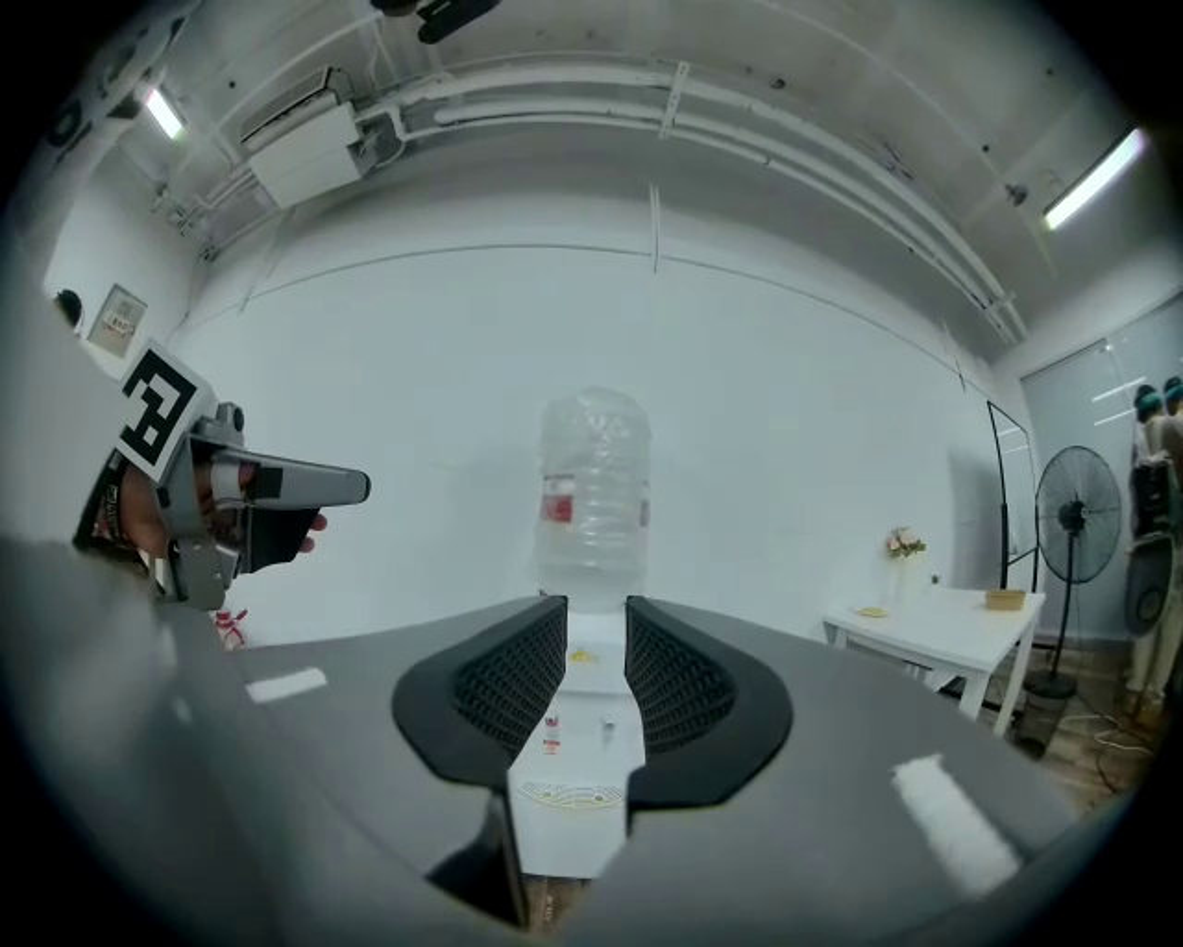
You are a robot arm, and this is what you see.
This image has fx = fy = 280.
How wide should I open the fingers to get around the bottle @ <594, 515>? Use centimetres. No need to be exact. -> About 22 cm.
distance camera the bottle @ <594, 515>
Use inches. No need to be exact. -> Approximately 21 in.
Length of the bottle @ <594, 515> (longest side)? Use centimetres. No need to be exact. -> 48 cm or so.
